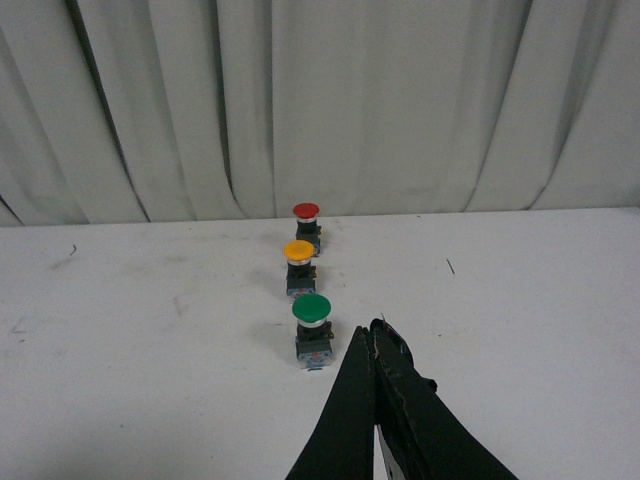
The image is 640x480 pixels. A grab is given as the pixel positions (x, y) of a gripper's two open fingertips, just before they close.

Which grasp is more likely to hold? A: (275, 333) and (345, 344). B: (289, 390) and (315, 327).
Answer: A

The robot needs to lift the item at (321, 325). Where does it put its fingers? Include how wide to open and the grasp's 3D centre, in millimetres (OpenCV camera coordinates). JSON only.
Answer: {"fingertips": [[284, 329], [342, 327]], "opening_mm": 59, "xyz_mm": [-7, 86, 411]}

